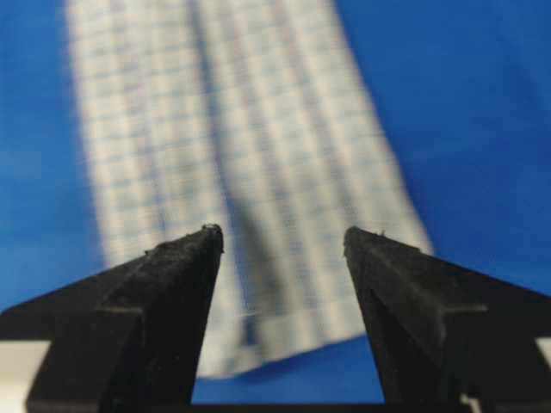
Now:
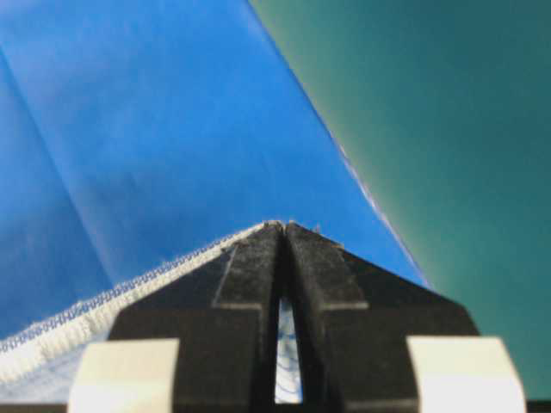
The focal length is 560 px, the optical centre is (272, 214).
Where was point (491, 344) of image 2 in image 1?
out of view
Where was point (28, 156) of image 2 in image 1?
out of view
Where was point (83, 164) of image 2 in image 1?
out of view
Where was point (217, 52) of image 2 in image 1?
out of view
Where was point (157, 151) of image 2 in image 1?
out of view
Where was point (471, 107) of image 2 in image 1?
out of view
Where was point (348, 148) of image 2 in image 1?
out of view
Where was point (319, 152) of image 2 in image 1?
out of view
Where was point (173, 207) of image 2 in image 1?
out of view
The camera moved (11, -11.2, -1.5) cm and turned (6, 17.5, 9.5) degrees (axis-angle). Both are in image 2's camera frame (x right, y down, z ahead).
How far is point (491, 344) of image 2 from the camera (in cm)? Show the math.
In image 1: out of view, so can't triangulate
Estimated depth ~ 7.7 cm
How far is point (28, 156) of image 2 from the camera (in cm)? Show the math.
In image 1: out of view, so can't triangulate
Estimated depth ~ 34.5 cm
